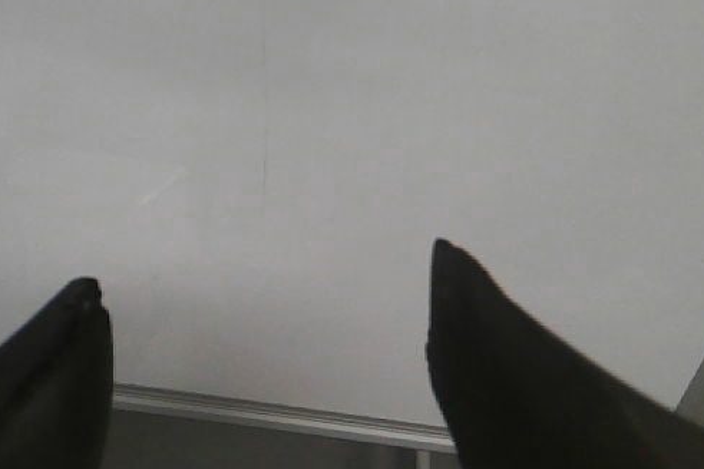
Input: Need the left-right offset of the board near (x=267, y=20) wrt the fingertips. Tell me briefly.
Output: 0.2 cm to the left, approximately.
Input: Robot, how far forward along the tool axis is the board near (x=267, y=20) from your fingertips? Tell me briefly.
Output: Estimated 19.6 cm.
Input: Wrist camera view: which way, up or down, to aim the gripper at the board near (x=267, y=20)? Tell me briefly.
Output: Go up to aim at the board near (x=267, y=20).
